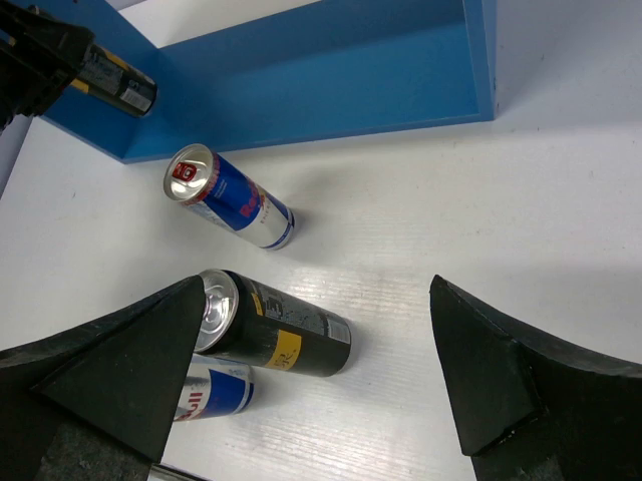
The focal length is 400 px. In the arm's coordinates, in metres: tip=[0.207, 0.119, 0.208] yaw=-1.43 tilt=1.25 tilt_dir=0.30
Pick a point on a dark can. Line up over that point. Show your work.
Dark can: pixel (255, 325)
Going straight down, the gripper lands at: (432, 335)
Error right in the image: about -0.080 m
Error up in the image: about -0.003 m
Image right, in the arm's axes = (cos(yaw), sin(yaw)) = (cos(-1.43), sin(-1.43)) = (0.140, -0.990)
Image up, in the arm's axes = (-sin(yaw), cos(yaw)) = (0.990, 0.140)
Move = error right * image right + error up * image up = -0.080 * (0.140, -0.990) + (-0.003) * (0.990, 0.140) = (-0.014, 0.079) m
Target = tip + move = (0.207, 0.119) + (-0.014, 0.079) = (0.193, 0.198) m
Distance to move = sqrt((-0.014)^2 + 0.079^2) = 0.080 m
Lined up before the move (within 0.02 m)? 0.080 >= 0.02, so no
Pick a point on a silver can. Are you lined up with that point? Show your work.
Silver can: pixel (202, 180)
Going straight down, the gripper lands at: (432, 335)
Error right in the image: about -0.140 m
Error up in the image: about 0.111 m
Image right, in the arm's axes = (cos(yaw), sin(yaw)) = (cos(-1.43), sin(-1.43)) = (0.140, -0.990)
Image up, in the arm's axes = (-sin(yaw), cos(yaw)) = (0.990, 0.140)
Move = error right * image right + error up * image up = -0.140 * (0.140, -0.990) + 0.111 * (0.990, 0.140) = (0.090, 0.154) m
Target = tip + move = (0.207, 0.119) + (0.090, 0.154) = (0.297, 0.273) m
Distance to move = sqrt(0.090^2 + 0.154^2) = 0.178 m
Lined up (within 0.02 m)? 0.178 >= 0.02, so no
